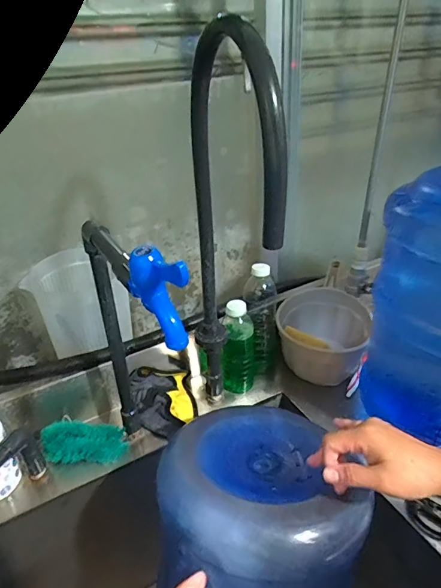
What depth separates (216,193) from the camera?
2.692ft

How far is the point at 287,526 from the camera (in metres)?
0.424

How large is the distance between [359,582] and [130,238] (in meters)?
0.750

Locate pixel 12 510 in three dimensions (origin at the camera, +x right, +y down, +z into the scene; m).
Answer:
(-0.306, 0.319, 0.625)

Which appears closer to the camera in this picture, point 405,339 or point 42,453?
point 405,339

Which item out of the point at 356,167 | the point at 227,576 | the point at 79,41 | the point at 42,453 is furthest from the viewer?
the point at 356,167

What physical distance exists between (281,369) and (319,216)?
0.388 meters

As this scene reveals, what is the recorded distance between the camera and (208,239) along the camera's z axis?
0.581 metres

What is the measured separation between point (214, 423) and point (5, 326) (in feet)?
1.347

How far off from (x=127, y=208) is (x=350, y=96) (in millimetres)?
633

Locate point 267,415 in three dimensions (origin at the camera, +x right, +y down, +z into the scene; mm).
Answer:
(67, 174, 605)

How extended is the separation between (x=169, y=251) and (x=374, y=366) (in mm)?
428

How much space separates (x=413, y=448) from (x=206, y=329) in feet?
1.111

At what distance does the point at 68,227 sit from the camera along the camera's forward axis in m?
0.692

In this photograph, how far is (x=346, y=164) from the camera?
108.3 centimetres

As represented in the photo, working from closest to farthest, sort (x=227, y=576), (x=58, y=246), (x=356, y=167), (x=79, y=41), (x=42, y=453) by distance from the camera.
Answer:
1. (x=227, y=576)
2. (x=42, y=453)
3. (x=58, y=246)
4. (x=79, y=41)
5. (x=356, y=167)

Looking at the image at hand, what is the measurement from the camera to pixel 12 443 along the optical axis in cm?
57.7

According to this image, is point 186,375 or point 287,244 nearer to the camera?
point 186,375

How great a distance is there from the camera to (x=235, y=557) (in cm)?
41.7

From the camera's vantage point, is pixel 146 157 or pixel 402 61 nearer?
pixel 146 157

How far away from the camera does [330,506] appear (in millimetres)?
445

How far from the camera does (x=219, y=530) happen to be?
0.427 m

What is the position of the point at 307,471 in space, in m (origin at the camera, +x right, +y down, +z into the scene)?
(0.102, 0.209, 0.500)
